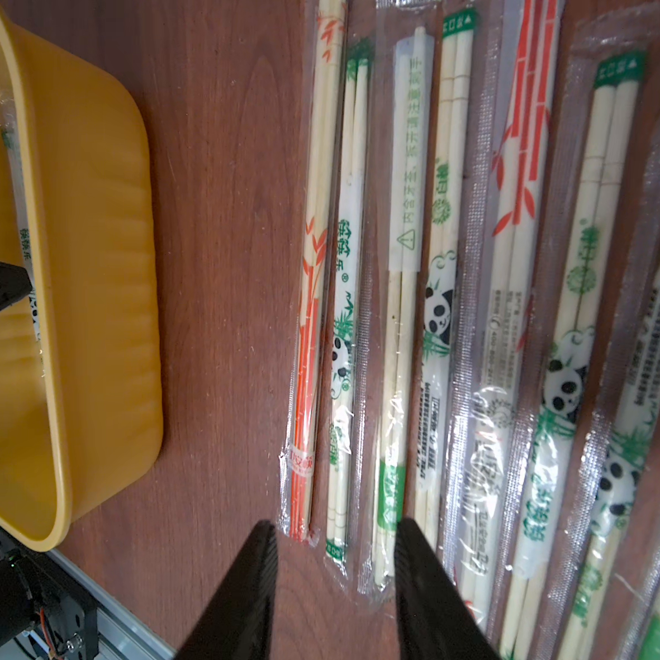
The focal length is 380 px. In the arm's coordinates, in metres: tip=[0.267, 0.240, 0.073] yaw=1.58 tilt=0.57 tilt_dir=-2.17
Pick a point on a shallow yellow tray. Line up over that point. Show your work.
Shallow yellow tray: pixel (30, 466)
Going straight down, the gripper lands at: (416, 452)
Offset right in the image ≈ -0.248 m
Offset up in the image ≈ -0.053 m
Image right, in the arm's axes = (cos(yaw), sin(yaw)) = (cos(1.58), sin(1.58)) = (-0.009, 1.000)
Image up, in the arm's axes = (-sin(yaw), cos(yaw)) = (-1.000, -0.009)
Move = offset right × image right + offset up × image up = -0.248 × (-0.009, 1.000) + (-0.053) × (-1.000, -0.009) = (0.055, -0.248) m
Target = tip + move = (0.267, 0.240) + (0.055, -0.248) = (0.322, -0.008) m
Length of the move = √(0.055² + (-0.248)²) = 0.254 m
Lined up to begin with (within 0.02 m)? 0.254 ≥ 0.02, so no
